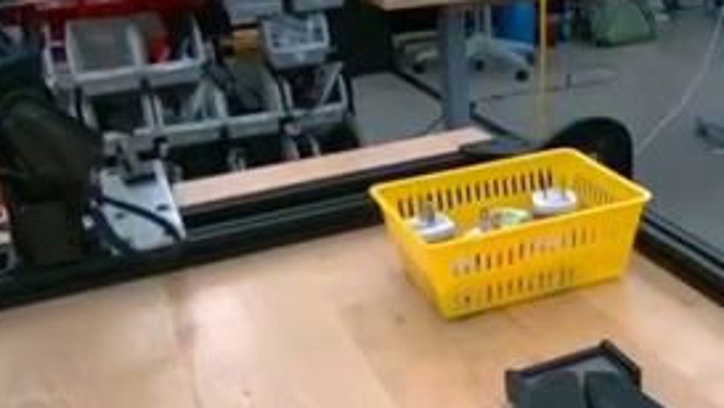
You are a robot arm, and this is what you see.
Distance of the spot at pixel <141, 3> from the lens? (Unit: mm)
Approx. 2157 millimeters.
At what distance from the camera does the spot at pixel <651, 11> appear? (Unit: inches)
Approx. 182 inches.
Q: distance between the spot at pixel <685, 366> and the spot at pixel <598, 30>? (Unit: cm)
Approx. 427 centimeters.
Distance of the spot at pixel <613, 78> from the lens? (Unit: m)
Approx. 3.82 meters.
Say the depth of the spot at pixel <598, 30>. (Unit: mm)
Approx. 4463 millimeters.
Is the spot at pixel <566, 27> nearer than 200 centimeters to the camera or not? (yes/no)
No.
